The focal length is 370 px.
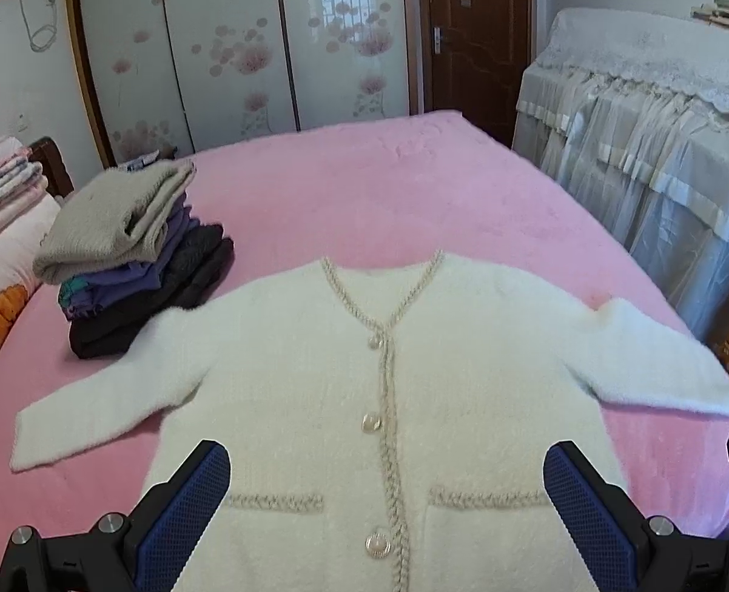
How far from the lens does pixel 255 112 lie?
2.038 metres

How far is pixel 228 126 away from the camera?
2.073 m

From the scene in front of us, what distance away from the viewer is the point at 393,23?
5.789 feet

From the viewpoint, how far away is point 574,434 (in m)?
0.350

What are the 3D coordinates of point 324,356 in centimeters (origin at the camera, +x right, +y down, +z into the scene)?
(-5.2, 7.7, 48.0)

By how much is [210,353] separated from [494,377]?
15.01 inches

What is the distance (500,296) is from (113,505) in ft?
1.984

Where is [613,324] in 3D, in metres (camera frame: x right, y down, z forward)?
(0.354, 0.032, 0.451)

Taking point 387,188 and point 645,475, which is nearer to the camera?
point 645,475

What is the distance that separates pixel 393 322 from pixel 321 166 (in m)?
0.750

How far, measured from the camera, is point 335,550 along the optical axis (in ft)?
0.946

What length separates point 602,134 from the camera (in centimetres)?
112.6

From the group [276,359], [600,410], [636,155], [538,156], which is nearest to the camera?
[600,410]

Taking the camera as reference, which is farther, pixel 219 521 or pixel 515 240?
pixel 515 240

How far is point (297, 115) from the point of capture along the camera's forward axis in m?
2.080

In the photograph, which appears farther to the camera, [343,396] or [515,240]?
[515,240]

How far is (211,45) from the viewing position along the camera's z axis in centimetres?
173.1

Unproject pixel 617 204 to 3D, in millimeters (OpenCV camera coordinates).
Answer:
(897, -360, 1107)

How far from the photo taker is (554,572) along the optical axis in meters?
0.249

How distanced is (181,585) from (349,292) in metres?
0.466

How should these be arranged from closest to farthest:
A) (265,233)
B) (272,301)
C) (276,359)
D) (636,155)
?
(276,359) → (272,301) → (265,233) → (636,155)

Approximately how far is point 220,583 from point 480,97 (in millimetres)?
3154

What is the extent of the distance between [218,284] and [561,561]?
67.6cm
